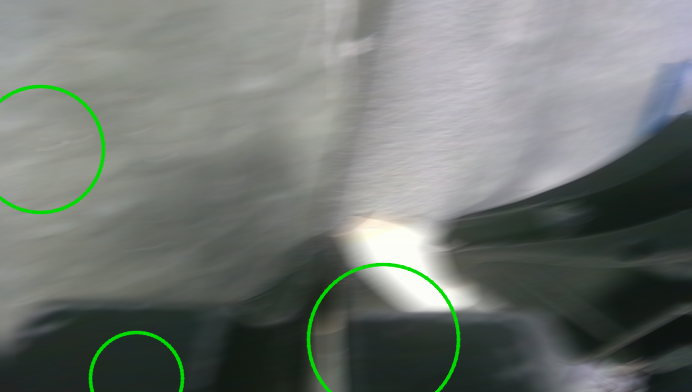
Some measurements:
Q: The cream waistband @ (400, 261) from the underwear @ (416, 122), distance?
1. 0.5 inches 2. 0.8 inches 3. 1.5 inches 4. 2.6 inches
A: 4
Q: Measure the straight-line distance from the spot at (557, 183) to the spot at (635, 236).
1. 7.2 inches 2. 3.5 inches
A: 1
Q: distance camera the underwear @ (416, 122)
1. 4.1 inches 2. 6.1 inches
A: 2
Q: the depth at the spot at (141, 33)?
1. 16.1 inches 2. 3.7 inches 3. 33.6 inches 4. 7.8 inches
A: 2
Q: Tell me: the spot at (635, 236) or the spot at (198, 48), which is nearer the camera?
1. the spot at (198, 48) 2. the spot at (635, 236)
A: 1
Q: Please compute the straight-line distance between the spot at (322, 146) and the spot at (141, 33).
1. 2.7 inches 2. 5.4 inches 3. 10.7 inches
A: 1
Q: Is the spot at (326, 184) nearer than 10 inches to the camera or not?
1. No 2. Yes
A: 2
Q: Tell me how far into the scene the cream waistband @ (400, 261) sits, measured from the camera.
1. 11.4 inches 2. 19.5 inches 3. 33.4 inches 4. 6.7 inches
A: 4
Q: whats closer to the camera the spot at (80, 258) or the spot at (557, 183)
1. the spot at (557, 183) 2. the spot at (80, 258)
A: 2
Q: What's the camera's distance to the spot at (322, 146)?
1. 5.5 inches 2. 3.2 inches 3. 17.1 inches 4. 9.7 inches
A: 1
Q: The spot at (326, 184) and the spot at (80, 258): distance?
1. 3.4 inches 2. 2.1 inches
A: 1
